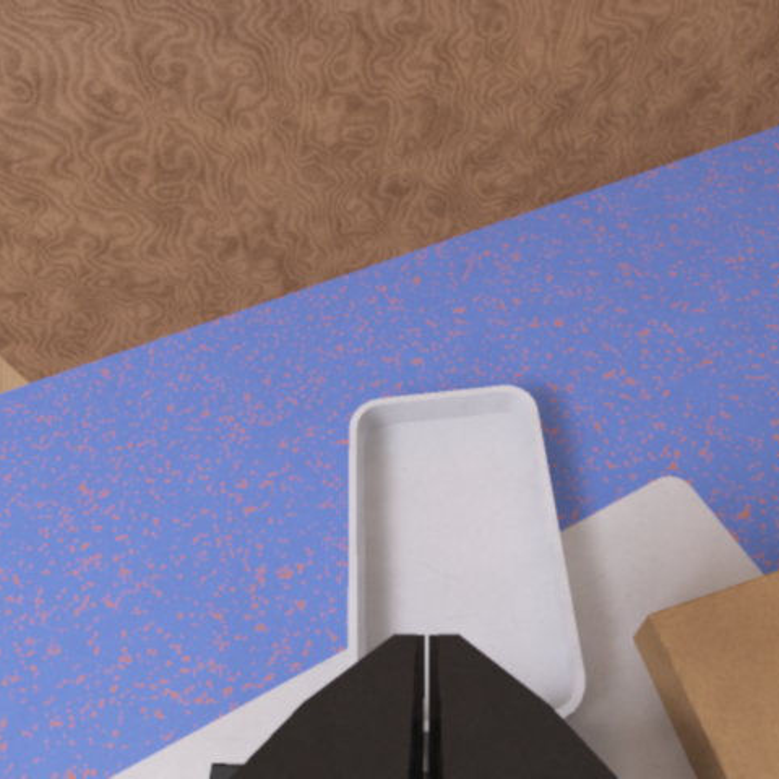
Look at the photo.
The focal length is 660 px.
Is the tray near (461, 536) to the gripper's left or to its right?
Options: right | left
right
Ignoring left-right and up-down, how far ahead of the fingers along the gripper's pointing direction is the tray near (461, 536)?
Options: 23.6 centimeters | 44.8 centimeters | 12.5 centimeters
12.5 centimeters
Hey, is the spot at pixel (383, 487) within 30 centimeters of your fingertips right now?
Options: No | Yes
Yes
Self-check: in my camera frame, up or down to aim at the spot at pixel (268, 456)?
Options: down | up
up
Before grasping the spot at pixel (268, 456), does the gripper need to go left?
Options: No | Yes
Yes
